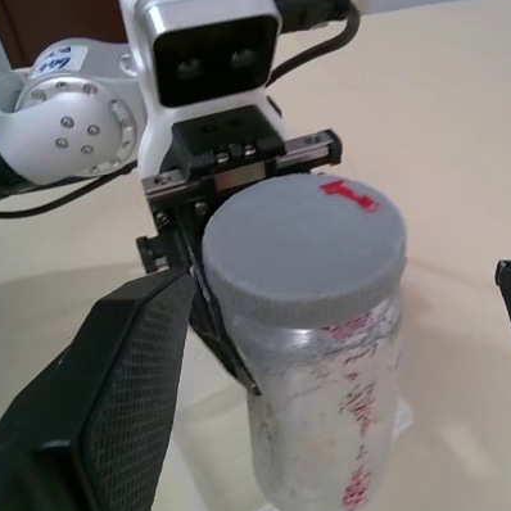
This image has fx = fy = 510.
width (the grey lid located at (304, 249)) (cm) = 5
